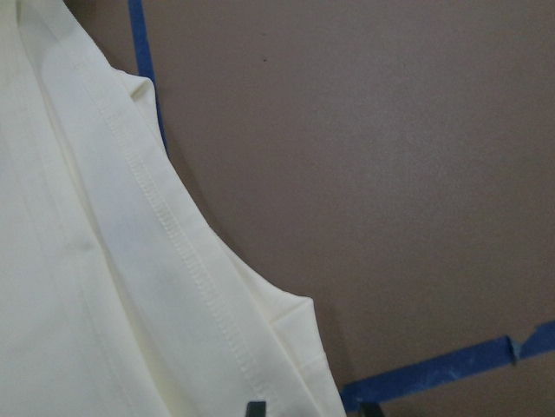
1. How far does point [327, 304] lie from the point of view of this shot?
176 mm
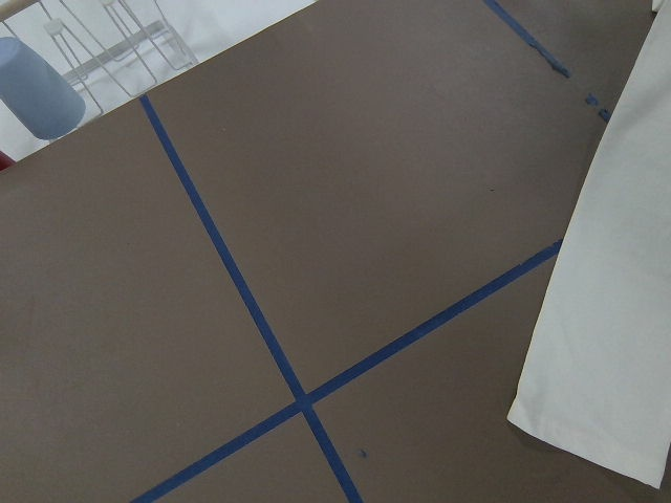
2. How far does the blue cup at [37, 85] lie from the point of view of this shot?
581 mm
